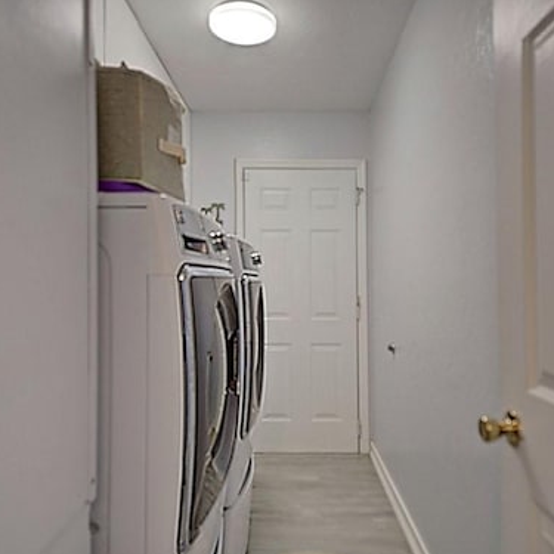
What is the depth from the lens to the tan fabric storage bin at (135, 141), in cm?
129.2
